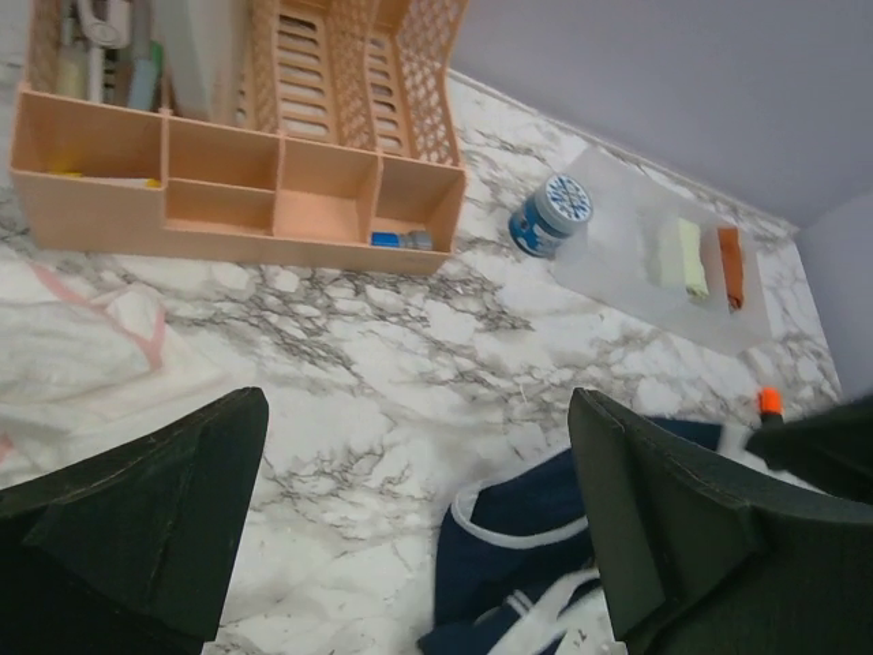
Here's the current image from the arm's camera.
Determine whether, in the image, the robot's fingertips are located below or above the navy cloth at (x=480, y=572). above
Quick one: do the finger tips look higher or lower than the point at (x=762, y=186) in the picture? lower
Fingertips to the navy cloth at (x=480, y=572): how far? 0.305 m
